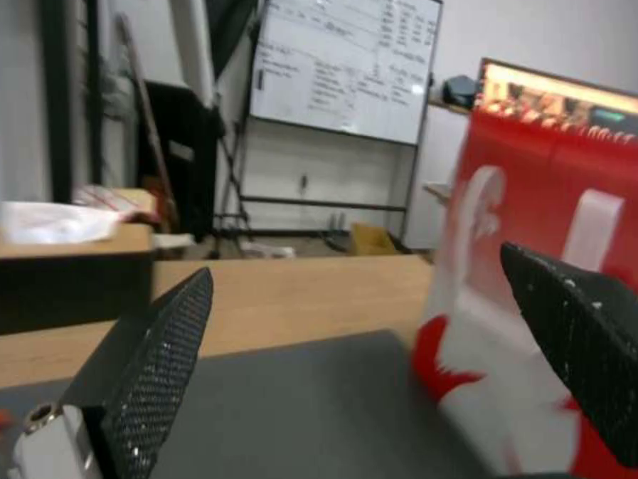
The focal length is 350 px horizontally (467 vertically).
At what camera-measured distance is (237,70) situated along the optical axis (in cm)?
241.3

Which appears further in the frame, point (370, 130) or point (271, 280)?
point (370, 130)

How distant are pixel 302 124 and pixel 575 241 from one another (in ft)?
8.100

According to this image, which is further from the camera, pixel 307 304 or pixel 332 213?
pixel 332 213

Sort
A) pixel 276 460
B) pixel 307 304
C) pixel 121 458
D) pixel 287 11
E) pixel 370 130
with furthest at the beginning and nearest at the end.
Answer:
pixel 370 130 → pixel 287 11 → pixel 307 304 → pixel 276 460 → pixel 121 458

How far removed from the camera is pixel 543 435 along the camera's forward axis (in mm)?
311

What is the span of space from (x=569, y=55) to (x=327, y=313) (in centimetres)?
459.3

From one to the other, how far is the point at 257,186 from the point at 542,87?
2.151 metres

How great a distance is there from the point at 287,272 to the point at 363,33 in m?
2.334

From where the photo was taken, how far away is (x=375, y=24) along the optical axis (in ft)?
8.703

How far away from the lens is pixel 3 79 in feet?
1.879

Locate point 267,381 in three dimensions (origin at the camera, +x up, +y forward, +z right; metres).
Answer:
(-0.133, 0.434, -0.065)

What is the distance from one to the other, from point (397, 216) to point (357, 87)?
1.198m

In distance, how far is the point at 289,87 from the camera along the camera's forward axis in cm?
249.1

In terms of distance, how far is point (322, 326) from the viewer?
1.814ft

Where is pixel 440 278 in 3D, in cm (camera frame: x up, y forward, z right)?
(-3.9, 45.3, 16.0)

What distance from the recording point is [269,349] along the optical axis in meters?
0.485

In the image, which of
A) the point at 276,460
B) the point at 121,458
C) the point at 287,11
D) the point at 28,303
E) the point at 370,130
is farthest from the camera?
the point at 370,130

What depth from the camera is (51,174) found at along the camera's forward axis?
64.6cm

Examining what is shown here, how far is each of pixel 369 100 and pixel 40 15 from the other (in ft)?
8.061

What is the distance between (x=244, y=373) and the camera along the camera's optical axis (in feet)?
1.434

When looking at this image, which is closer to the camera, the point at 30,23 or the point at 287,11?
the point at 30,23

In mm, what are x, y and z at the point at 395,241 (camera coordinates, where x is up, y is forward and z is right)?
(-15, 3419, 753)
